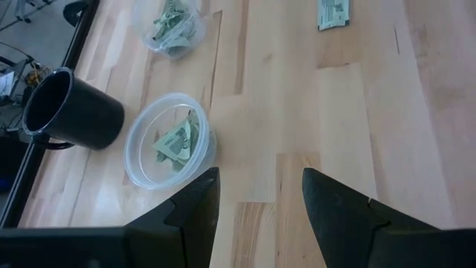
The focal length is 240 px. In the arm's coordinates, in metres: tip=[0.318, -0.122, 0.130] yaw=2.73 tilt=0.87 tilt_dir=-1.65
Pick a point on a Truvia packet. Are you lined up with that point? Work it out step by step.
Truvia packet: at (332, 12)
Going straight down, the gripper lands at: (302, 216)
Offset right in the image ~ 0.062 m
Offset up in the image ~ 0.218 m
Image right, in the arm's axes = (cos(yaw), sin(yaw)) = (cos(2.73), sin(2.73)) = (-0.916, 0.400)
Image up, in the arm's axes = (-sin(yaw), cos(yaw)) = (-0.400, -0.916)
Move = offset right * image right + offset up * image up = 0.062 * (-0.916, 0.400) + 0.218 * (-0.400, -0.916) = (-0.144, -0.175) m
Goal = tip + move = (0.318, -0.122) + (-0.144, -0.175) = (0.174, -0.297) m
Distance to move = sqrt((-0.144)**2 + (-0.175)**2) = 0.227 m
Lined up (within 0.02 m)? 0.227 >= 0.02, so no
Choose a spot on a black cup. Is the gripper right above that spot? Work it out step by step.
Black cup: at (73, 115)
Going straight down, the gripper lands at: (302, 216)
Offset right in the image ~ -0.266 m
Offset up in the image ~ 0.128 m
Image right, in the arm's axes = (cos(yaw), sin(yaw)) = (cos(2.73), sin(2.73)) = (-0.916, 0.400)
Image up, in the arm's axes = (-sin(yaw), cos(yaw)) = (-0.400, -0.916)
Move = offset right * image right + offset up * image up = -0.266 * (-0.916, 0.400) + 0.128 * (-0.400, -0.916) = (0.192, -0.224) m
Goal = tip + move = (0.318, -0.122) + (0.192, -0.224) = (0.510, -0.346) m
Distance to move = sqrt(0.192**2 + (-0.224)**2) = 0.295 m
Lined up (within 0.02 m)? 0.295 >= 0.02, so no
